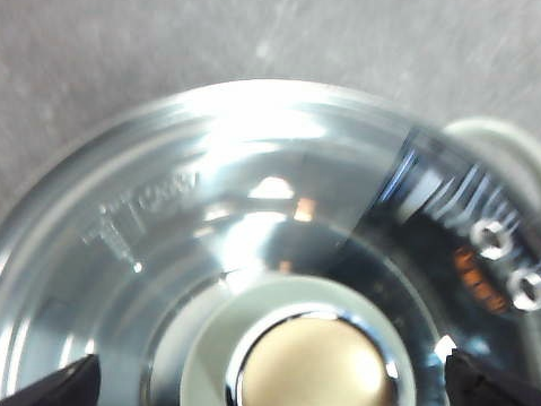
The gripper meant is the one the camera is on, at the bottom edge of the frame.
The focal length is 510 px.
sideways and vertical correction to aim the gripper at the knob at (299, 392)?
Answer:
right 0.2 inches, then down 0.2 inches
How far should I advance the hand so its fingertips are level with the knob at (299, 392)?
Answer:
0.2 inches
